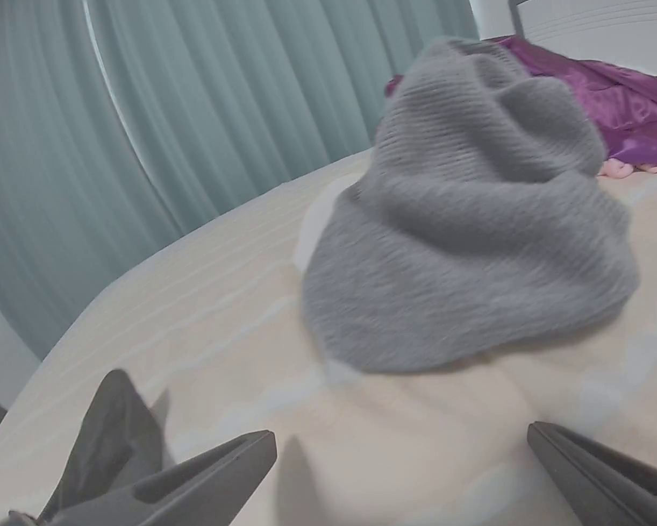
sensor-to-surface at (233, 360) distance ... 16.2 centimeters
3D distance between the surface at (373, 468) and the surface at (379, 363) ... 4.0 centimeters
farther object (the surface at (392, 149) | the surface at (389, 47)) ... The surface at (389, 47)
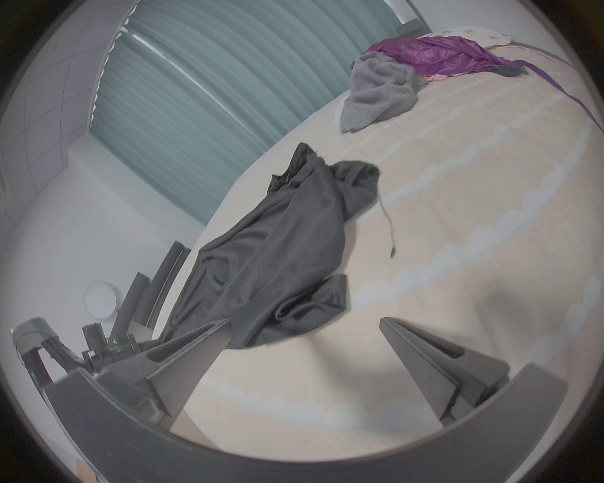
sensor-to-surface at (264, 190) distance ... 43.5 centimeters
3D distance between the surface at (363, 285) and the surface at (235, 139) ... 178.9 centimeters
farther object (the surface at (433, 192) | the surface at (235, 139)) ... The surface at (235, 139)
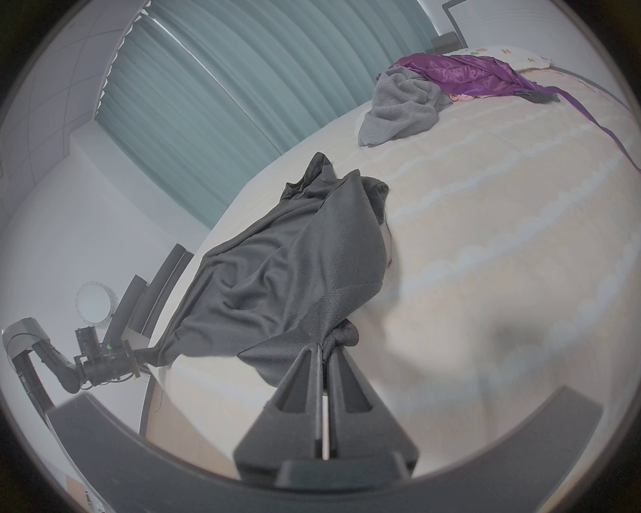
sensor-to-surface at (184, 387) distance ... 20.2 centimeters
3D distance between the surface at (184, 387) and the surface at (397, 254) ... 37.8 centimeters
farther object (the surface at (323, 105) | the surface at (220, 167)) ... The surface at (220, 167)
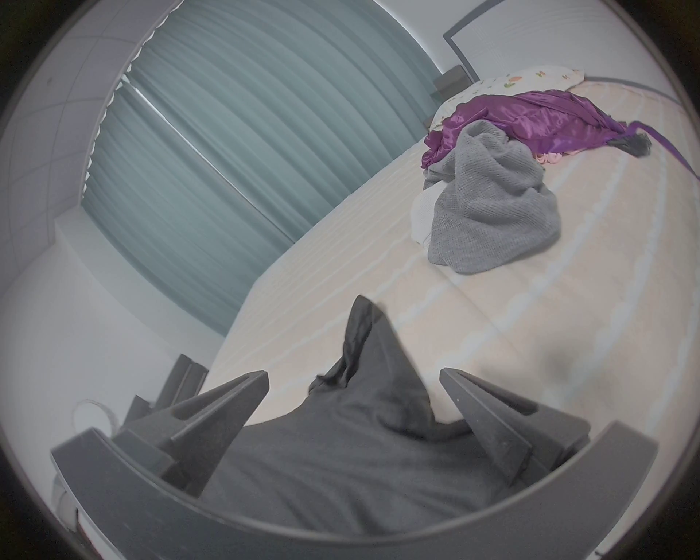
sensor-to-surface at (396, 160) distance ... 87.1 centimeters
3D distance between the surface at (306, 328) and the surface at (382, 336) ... 19.3 centimeters
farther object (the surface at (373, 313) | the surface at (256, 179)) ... The surface at (256, 179)
